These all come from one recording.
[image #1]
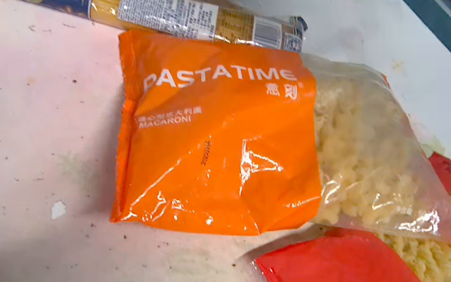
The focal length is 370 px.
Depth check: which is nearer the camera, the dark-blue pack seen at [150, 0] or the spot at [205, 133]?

The spot at [205, 133].

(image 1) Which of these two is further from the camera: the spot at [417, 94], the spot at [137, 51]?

The spot at [417, 94].

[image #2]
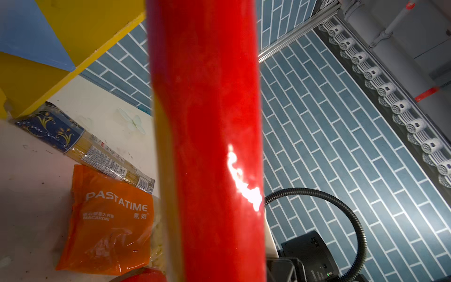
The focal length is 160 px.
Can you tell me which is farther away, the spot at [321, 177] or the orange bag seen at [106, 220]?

The spot at [321, 177].

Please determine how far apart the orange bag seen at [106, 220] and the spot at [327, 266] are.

34.0 centimetres.

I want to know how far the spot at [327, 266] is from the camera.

19.5 centimetres.

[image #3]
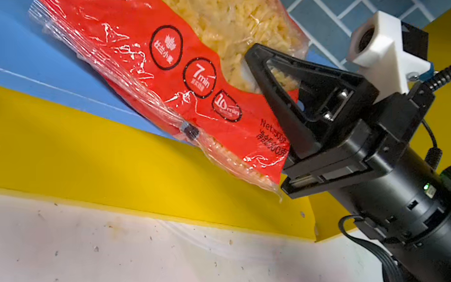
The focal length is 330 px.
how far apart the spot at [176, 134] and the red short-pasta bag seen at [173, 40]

5.4 centimetres.

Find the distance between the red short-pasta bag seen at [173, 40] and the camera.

19.6 centimetres.

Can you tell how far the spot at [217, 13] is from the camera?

22.7 centimetres.

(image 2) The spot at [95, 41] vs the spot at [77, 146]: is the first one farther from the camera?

Nope.

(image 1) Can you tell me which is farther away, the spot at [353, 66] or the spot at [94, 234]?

The spot at [353, 66].

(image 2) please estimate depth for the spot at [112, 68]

49.7 centimetres.

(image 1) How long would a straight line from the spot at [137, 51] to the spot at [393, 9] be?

40.0 centimetres.

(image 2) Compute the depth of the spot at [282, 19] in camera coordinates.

64.8 centimetres.

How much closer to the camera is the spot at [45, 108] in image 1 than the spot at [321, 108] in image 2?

39.0 centimetres.

